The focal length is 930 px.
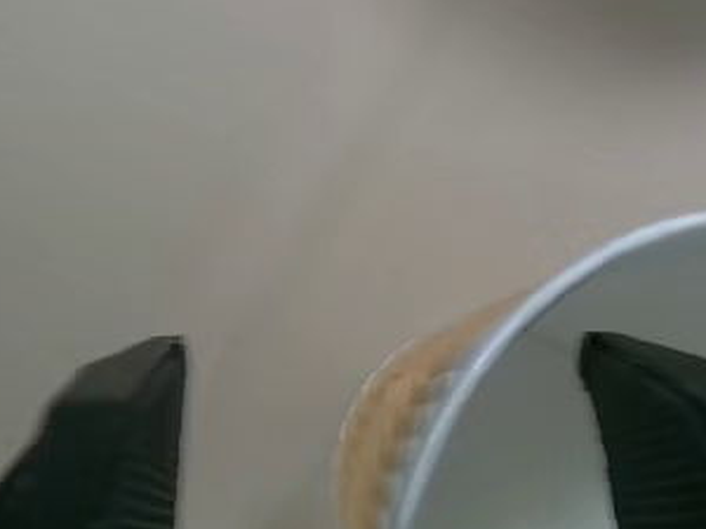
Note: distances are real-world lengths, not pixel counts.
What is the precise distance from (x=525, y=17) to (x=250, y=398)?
8.9cm

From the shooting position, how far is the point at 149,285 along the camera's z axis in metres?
0.162

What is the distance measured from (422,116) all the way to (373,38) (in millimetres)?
17

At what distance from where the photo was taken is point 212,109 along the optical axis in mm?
167

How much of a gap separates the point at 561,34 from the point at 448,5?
0.023m

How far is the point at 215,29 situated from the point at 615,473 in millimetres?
109

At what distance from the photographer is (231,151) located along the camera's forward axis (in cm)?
16.7

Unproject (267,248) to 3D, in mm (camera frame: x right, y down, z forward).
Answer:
(-16, -3, 166)

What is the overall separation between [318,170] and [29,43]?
0.056m

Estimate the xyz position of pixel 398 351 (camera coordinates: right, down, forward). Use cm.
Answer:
(0.8, 1.6, 17.0)

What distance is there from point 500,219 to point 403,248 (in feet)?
0.064

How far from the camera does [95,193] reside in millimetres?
161

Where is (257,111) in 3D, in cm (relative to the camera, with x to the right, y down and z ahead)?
(-1.7, -2.8, 16.8)

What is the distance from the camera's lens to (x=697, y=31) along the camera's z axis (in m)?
0.186

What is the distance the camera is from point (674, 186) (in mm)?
183

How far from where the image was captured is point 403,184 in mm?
173

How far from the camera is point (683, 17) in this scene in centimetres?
18.6

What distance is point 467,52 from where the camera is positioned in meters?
0.177
